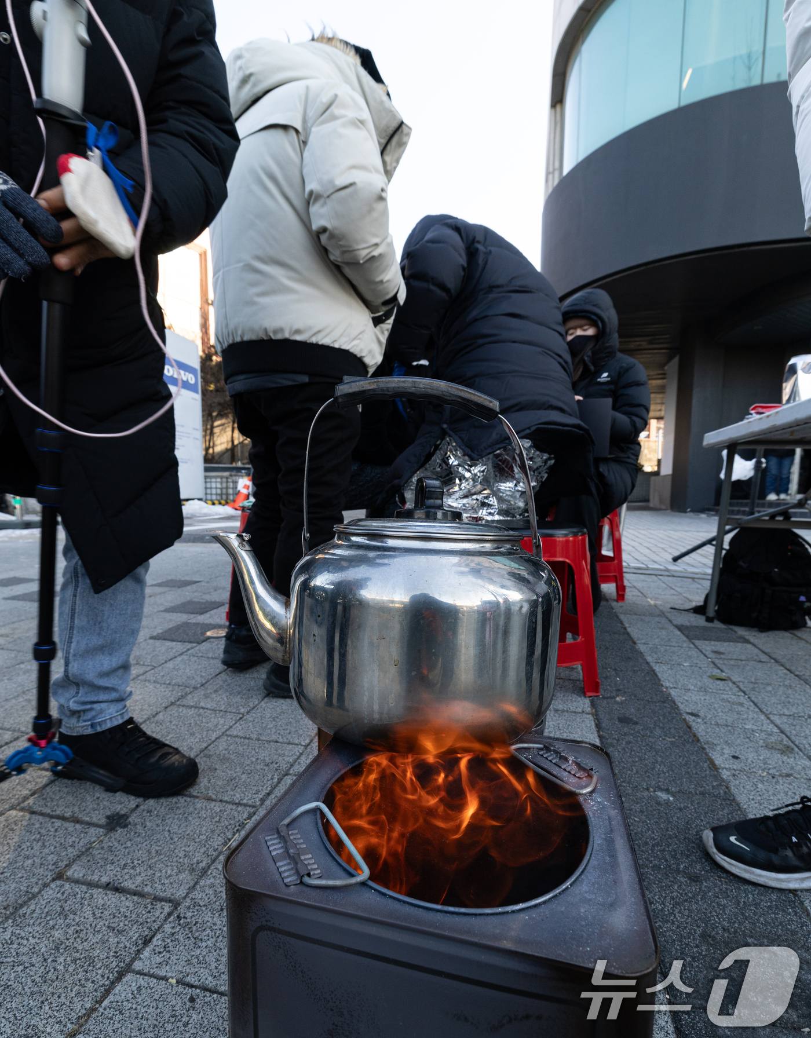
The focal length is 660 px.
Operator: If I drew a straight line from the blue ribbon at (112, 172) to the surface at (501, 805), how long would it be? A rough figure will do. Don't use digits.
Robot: One thousand thirty-five millimetres.
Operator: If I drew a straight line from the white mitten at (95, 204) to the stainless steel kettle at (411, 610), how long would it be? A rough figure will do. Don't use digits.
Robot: Seven hundred ten millimetres.
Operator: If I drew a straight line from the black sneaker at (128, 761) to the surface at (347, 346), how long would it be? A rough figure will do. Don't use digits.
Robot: Nine hundred fifty-five millimetres.
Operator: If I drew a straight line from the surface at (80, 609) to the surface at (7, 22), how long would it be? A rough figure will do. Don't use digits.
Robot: Nine hundred twenty-six millimetres.
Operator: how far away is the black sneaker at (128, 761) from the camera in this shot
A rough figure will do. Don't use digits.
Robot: One thousand one hundred eighty-seven millimetres.
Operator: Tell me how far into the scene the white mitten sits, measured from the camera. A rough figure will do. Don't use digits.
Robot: Eight hundred ninety-seven millimetres.
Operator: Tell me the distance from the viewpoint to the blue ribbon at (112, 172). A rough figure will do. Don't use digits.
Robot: Nine hundred seventy-six millimetres.
